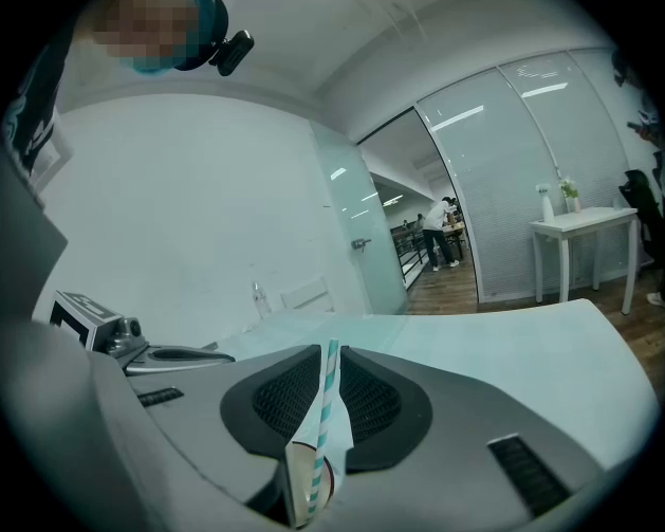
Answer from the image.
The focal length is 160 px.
- Looking at this photo, what's the depth of the spot at (355,218), in feet? Tell me briefly.
- It's about 4.8 feet away.
- From where the camera is, is the spot at (228,146) the more distant one compared to the spot at (455,299)? (yes/no)
- no
- Distance of the spot at (387,311) from camera < 3 feet? (yes/no)
- no
- dist the spot at (421,273) to the spot at (423,250), in feet? Tell me briefly.
- Around 4.0 feet.
- Farther one, the spot at (423,250) or the spot at (421,273)? Tell me briefly.
- The spot at (423,250), by depth.
- What's the distance to the spot at (285,328) from the camera position, in feet? Tell me briefly.
- The spot at (285,328) sits about 2.0 feet away.
- Taking depth into account, what's the distance between the spot at (285,328) and the spot at (228,146), in feet? Tell me briefly.
- It comes to 3.9 feet.
